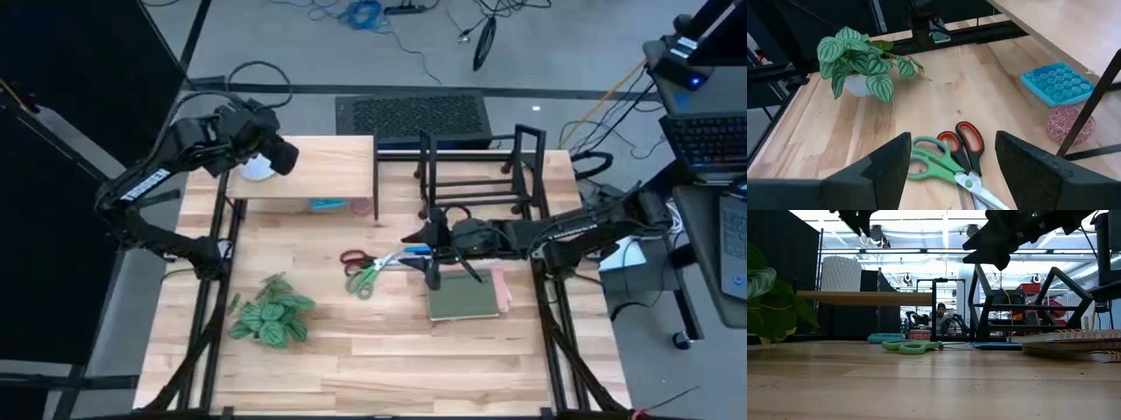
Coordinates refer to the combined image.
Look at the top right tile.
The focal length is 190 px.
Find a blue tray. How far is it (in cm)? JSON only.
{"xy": [1056, 81], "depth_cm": 37.2}
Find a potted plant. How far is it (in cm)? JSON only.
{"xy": [861, 61], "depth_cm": 37.1}
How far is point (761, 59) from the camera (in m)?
1.671
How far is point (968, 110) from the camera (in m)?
0.381
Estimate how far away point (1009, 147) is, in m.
0.089
